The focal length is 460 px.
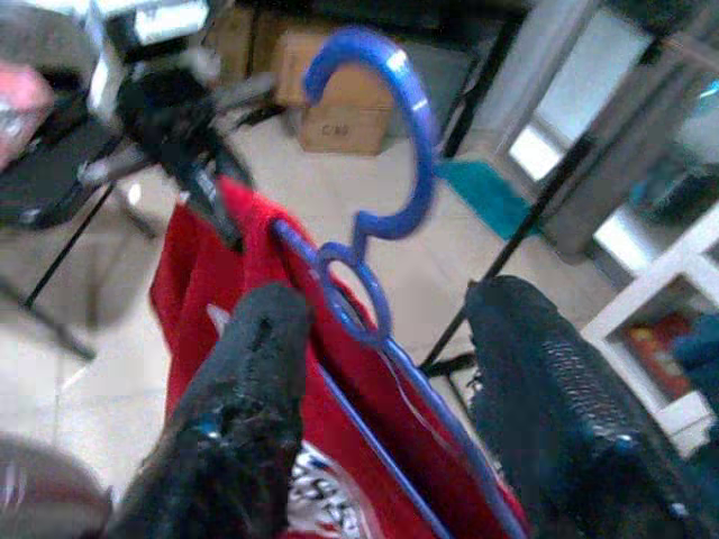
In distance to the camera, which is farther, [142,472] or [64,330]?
[64,330]

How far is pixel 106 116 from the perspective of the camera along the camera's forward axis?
0.855 feet

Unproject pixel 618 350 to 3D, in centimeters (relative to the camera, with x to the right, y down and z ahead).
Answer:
(70.4, 24.2, 122.1)

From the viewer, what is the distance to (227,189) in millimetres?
238

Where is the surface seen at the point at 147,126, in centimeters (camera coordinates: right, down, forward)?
(-11.5, -7.4, 24.5)

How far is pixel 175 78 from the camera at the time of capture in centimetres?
25.4

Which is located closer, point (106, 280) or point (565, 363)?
point (565, 363)

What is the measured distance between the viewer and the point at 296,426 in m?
0.07

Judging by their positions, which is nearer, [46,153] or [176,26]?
[176,26]

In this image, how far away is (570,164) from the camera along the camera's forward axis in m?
0.75

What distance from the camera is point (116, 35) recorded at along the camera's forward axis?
9.29 inches

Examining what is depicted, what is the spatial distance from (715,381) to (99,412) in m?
1.06

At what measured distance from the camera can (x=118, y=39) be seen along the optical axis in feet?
0.78

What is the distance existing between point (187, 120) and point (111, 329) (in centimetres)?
90.7

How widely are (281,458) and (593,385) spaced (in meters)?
0.05

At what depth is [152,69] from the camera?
0.25 m

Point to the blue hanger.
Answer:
(378, 226)

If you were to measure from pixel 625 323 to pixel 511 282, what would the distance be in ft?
4.24
